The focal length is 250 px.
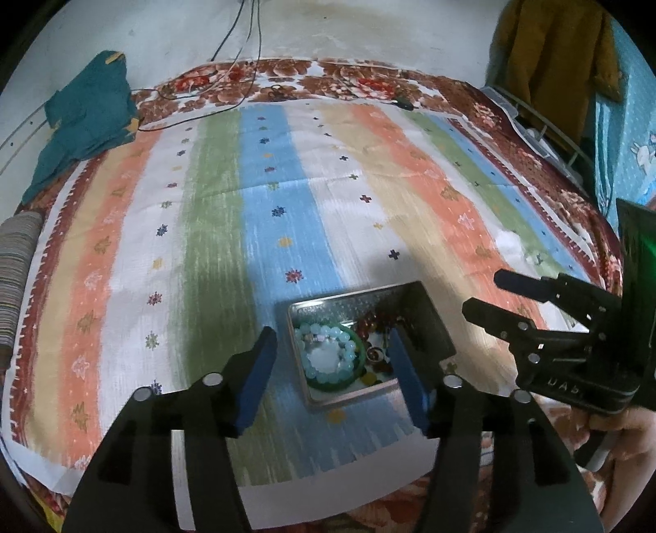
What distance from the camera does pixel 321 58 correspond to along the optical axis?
0.732 metres

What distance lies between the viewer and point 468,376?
244 mm

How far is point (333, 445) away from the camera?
7.56 inches

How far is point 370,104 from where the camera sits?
67.1 cm

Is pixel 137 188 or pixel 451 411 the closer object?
pixel 451 411

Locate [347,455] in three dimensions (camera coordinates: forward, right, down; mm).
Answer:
(184, 13, 167)

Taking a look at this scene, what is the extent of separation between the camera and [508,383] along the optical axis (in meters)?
0.232

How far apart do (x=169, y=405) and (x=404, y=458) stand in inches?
7.83

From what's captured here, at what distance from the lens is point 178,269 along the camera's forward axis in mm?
287

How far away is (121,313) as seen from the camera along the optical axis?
237 millimetres

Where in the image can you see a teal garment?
(82, 119)

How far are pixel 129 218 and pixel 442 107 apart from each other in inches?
42.07

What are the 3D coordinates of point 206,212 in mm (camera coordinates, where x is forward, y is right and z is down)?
(348, -194, -89)

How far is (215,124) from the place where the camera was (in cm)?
50.4

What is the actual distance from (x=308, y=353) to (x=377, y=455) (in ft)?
0.414

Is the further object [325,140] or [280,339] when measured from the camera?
[325,140]

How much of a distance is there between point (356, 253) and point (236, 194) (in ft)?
0.716

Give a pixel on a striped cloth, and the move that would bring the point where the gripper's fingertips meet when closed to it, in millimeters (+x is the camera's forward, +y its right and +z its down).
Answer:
(254,213), offset (229, -116, -120)

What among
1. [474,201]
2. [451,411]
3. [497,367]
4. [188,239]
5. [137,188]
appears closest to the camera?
[451,411]
